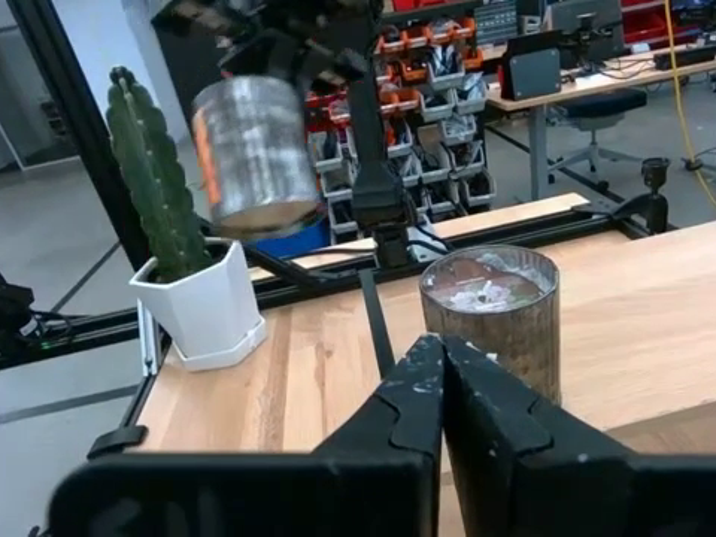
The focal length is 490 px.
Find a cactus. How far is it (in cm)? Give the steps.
Position in the image: (155, 170)
Edges: (114, 67), (188, 275)
Apparent size = √((188 - 114)² + (275 - 67)²) = 221 px
Actual size ≈ 24.7 cm
Depth = focal length · actual size / apparent size = 490 · 24.7 / 221 = 54.8 cm
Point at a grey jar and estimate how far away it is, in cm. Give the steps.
Position in the image: (490, 322)
Edges: (426, 324), (560, 323)
Apparent size = √((560 - 426)² + (324 - 323)²) = 134 px
Actual size ≈ 7.0 cm
Depth = focal length · actual size / apparent size = 490 · 7.0 / 134 = 25.6 cm
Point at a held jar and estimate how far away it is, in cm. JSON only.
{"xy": [257, 152], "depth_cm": 29.7}
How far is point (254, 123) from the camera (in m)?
0.301
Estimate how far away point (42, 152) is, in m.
4.899
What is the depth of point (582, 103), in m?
2.979
